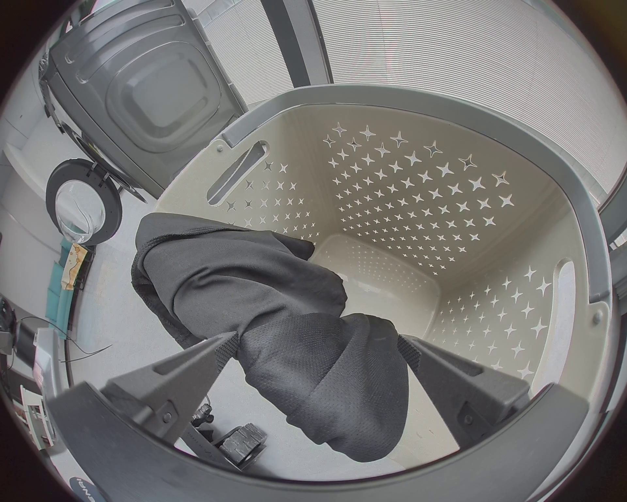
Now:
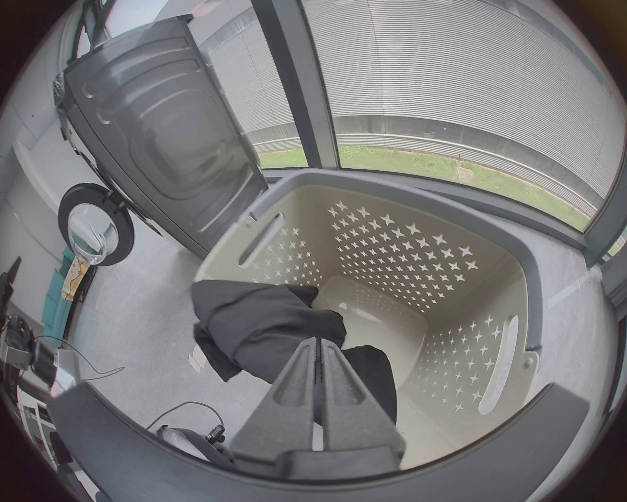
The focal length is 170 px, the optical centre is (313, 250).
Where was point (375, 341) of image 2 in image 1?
[380, 310]
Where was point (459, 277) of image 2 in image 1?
[489, 221]
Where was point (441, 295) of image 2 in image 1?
[462, 249]
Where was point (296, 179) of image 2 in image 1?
[282, 98]
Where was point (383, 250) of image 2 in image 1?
[393, 189]
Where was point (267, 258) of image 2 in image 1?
[247, 198]
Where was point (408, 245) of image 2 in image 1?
[425, 176]
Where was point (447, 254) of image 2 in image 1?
[476, 185]
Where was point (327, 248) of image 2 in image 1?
[323, 195]
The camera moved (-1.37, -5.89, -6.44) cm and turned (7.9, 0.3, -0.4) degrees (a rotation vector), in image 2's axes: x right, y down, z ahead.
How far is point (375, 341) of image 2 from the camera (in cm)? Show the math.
Match in image 1: (380, 310)
Lens distortion: too large to triangulate
Estimated depth ≈ 40.7 cm
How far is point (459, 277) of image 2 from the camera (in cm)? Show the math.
Match in image 1: (489, 221)
Lens distortion: too large to triangulate
Estimated depth ≈ 22.4 cm
